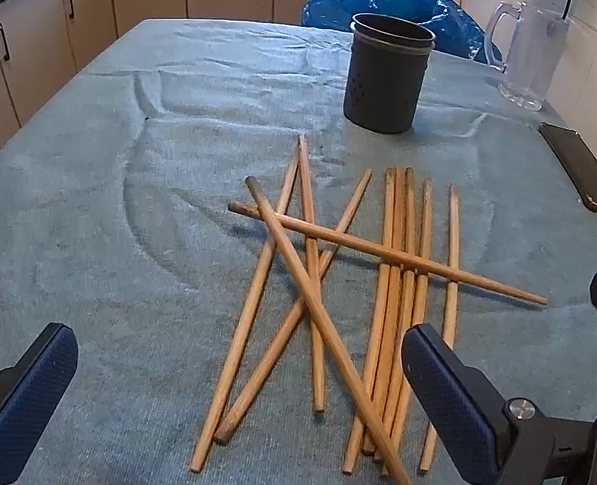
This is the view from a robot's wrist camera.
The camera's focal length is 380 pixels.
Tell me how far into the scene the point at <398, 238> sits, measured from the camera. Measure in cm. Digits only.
26.4
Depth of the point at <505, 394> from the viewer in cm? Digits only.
19.7
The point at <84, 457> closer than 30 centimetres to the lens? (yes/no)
Yes.
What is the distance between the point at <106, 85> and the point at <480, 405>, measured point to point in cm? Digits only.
45.0
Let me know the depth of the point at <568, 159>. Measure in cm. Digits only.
38.2
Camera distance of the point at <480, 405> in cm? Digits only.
7.6
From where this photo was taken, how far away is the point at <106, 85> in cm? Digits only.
37.2
